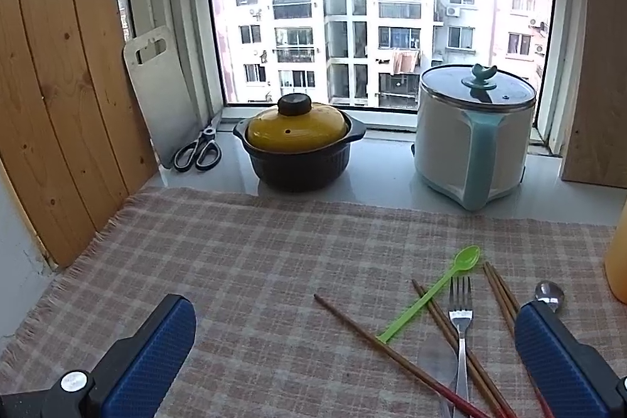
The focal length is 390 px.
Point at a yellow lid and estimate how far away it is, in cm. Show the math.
Location: (299, 124)
Endpoints: (247, 128), (343, 116)
Size in the image = sqrt((343 - 247)**2 + (128 - 116)**2) = 97 px
True size ~ 14.1 cm
Depth = focal length * true size / size in the image = 390 * 14.1 / 97 = 56.7 cm
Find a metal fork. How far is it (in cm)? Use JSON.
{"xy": [459, 311], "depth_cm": 37.4}
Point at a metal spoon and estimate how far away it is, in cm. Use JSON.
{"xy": [543, 286], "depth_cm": 39.2}
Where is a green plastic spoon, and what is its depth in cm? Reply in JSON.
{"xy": [466, 258], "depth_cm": 43.1}
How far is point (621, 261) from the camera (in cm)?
35.7
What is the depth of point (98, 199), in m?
0.48
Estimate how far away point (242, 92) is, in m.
0.76
